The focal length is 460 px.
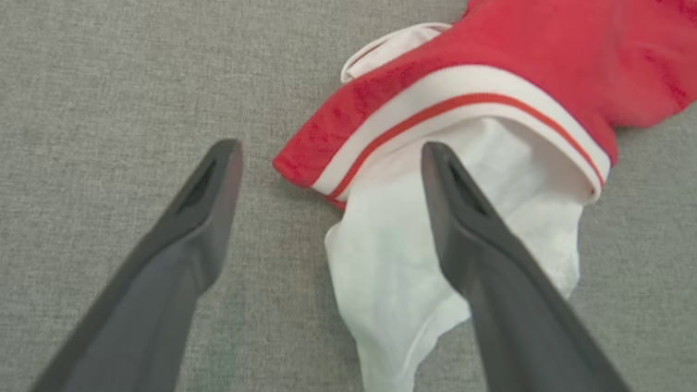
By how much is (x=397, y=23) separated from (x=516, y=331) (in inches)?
8.13

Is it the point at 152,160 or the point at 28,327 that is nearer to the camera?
the point at 28,327

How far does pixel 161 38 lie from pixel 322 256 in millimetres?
125

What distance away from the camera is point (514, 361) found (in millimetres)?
67

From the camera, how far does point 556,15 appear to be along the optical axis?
17.1cm

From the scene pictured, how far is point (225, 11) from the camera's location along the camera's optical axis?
21.4cm

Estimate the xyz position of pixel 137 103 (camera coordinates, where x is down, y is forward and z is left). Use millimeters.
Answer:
(-40, 186, 91)

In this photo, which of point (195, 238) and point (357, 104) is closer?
point (195, 238)

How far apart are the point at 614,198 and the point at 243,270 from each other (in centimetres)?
18.6

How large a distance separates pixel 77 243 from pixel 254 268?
0.066 m

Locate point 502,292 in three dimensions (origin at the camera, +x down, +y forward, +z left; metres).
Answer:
(0.015, 0.074, -0.024)

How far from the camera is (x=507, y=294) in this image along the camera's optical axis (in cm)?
7.4

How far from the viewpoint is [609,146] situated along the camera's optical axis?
181 millimetres

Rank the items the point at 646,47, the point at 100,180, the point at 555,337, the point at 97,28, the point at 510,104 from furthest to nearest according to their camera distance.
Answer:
the point at 646,47, the point at 97,28, the point at 100,180, the point at 510,104, the point at 555,337

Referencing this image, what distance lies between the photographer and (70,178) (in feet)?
0.553

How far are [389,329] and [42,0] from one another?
0.210m

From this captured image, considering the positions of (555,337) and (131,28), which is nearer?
(555,337)

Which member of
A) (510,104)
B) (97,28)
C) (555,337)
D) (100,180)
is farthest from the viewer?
(97,28)

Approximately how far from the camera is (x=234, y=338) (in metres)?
0.170

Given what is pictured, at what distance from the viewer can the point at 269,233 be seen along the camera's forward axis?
0.604 feet

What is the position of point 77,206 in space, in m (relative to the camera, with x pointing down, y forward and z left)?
(0.004, 0.166, 0.103)

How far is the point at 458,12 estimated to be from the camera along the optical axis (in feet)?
0.846

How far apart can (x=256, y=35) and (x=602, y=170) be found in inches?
6.34
